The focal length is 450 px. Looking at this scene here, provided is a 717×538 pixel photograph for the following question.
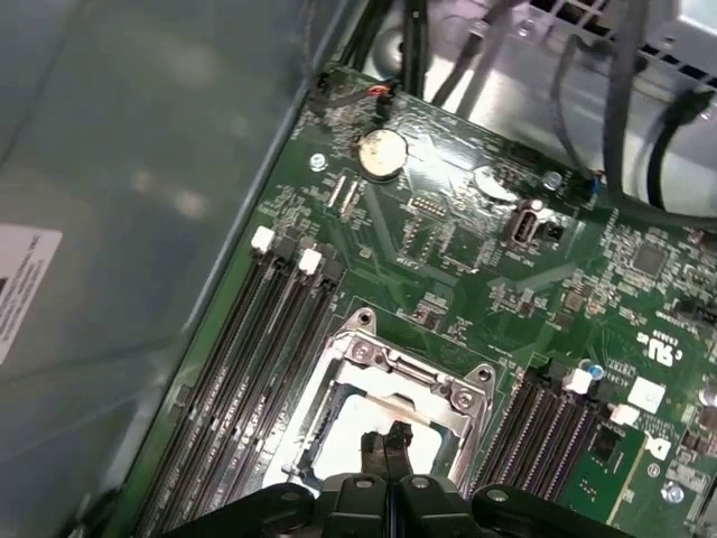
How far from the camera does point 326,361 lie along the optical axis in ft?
0.619

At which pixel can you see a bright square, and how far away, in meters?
(350, 435), 0.183 meters

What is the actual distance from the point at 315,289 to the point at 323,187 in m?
0.045

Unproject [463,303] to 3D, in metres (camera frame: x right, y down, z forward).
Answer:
(0.046, 0.012, 0.192)

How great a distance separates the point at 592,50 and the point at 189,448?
0.258m

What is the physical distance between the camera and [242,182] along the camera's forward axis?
0.569 ft

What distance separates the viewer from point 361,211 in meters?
0.194

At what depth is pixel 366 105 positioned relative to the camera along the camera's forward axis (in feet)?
0.641

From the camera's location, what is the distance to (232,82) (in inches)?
5.11

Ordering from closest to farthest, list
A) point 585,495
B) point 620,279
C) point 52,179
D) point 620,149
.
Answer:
1. point 52,179
2. point 620,149
3. point 585,495
4. point 620,279

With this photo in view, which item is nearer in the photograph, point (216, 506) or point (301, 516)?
point (301, 516)

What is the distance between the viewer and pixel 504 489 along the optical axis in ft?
0.339

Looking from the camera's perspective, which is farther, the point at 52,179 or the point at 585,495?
the point at 585,495

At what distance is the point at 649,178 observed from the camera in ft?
0.652

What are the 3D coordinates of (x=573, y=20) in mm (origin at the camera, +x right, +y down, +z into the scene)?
(98, -116, 200)

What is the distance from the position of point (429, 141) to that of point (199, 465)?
0.566 ft

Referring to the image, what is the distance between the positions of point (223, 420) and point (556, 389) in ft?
0.460

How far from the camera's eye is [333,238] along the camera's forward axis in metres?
0.194
